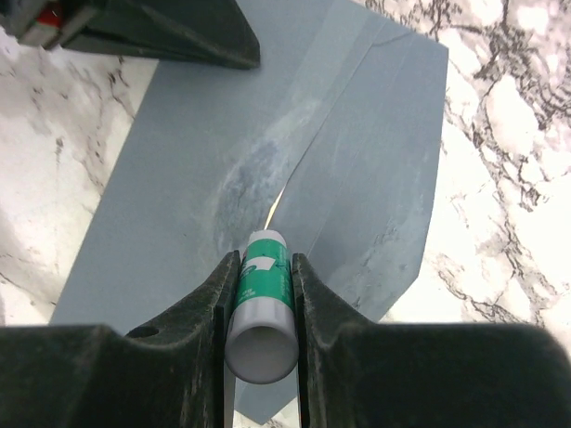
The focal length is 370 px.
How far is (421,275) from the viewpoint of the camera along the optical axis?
0.632 feet

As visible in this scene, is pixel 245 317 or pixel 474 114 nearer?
pixel 245 317

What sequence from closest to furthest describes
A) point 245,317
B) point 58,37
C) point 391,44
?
point 245,317, point 58,37, point 391,44

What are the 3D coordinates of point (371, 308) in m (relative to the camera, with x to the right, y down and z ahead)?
(0.046, 0.051, 0.195)

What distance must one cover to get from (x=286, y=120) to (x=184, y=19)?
6.5 centimetres

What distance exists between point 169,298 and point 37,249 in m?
0.076

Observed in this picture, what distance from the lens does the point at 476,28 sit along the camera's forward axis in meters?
0.179

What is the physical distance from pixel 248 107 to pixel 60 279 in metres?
0.137

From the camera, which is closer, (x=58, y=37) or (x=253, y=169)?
(x=58, y=37)

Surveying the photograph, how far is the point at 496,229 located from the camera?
190 mm

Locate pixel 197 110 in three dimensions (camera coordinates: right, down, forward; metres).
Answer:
(-0.044, -0.052, 0.183)

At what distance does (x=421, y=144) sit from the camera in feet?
0.605

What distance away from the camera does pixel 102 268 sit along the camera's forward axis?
7.60 inches

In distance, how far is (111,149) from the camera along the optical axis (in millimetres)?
187

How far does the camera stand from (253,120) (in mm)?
183

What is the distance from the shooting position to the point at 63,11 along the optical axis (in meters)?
0.116

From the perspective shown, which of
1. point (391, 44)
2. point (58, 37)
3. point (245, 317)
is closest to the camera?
point (245, 317)

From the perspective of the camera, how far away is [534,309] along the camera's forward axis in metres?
0.194

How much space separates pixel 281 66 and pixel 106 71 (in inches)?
3.51

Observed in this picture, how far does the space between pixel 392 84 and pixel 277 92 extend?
0.058m

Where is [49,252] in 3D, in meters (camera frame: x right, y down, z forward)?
(-0.127, 0.021, 0.194)

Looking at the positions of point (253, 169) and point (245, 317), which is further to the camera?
point (253, 169)

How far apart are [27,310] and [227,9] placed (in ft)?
0.618
